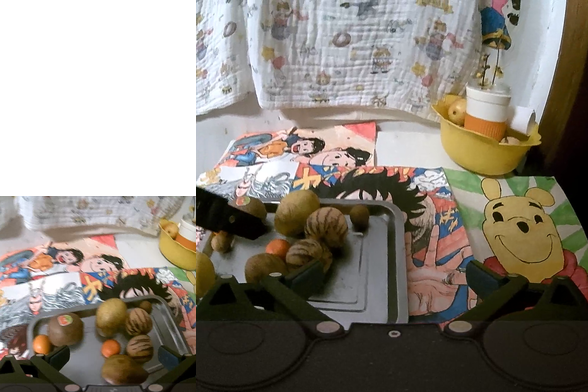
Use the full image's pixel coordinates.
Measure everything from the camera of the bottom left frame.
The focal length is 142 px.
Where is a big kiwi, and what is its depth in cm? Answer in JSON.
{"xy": [65, 329], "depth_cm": 21.7}
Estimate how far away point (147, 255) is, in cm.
42.5
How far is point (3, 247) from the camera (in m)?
0.304
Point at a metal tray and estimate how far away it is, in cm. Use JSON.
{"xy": [174, 325], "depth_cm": 29.4}
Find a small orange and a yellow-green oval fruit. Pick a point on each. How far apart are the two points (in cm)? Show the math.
Small orange: at (110, 348), depth ≈ 23.4 cm
Yellow-green oval fruit: at (110, 316), depth ≈ 24.2 cm
Difference in the image plane ≈ 5.3 cm
Depth difference = 24.2 − 23.4 = 0.8 cm
Straight-line distance = √(difference in the image plane² + depth difference²) = √(5.3² + 0.8²) = 5.4 cm
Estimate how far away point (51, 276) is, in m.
0.300
